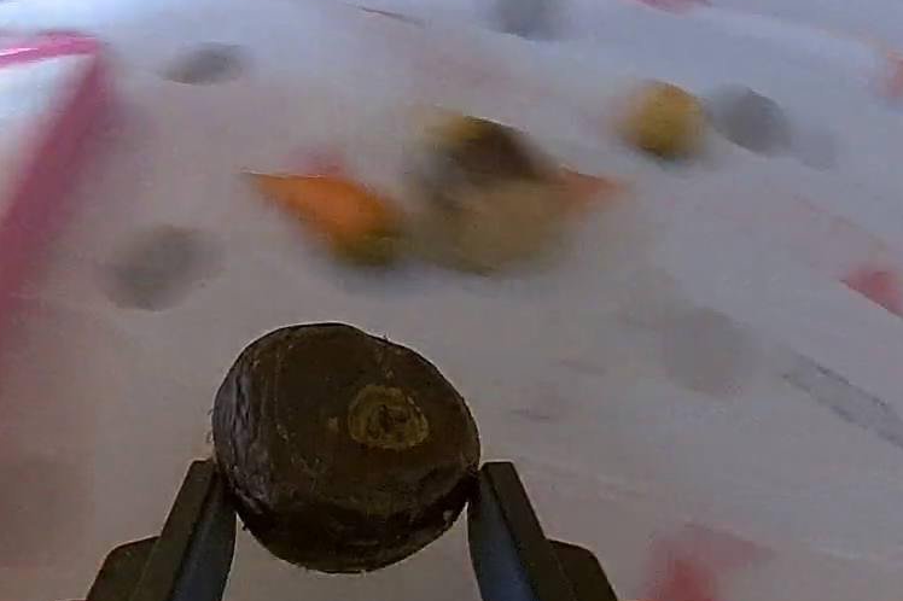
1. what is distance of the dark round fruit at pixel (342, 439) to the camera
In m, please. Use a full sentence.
Seen from the camera, the dark round fruit at pixel (342, 439) lies at a depth of 0.108 m.
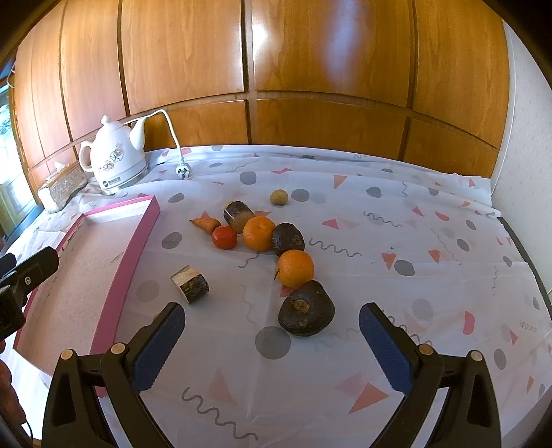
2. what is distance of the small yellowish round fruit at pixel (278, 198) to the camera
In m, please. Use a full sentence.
Seen from the camera, the small yellowish round fruit at pixel (278, 198) lies at a depth of 0.319 m.
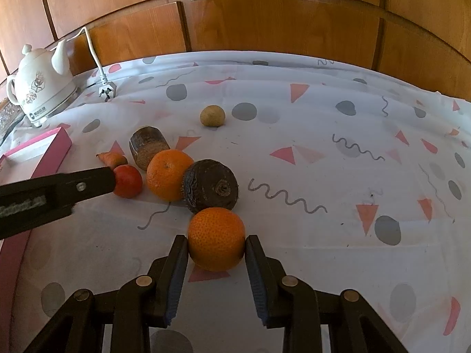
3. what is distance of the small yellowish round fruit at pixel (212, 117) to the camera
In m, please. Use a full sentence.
Seen from the camera, the small yellowish round fruit at pixel (212, 117) lies at a depth of 0.221 m.
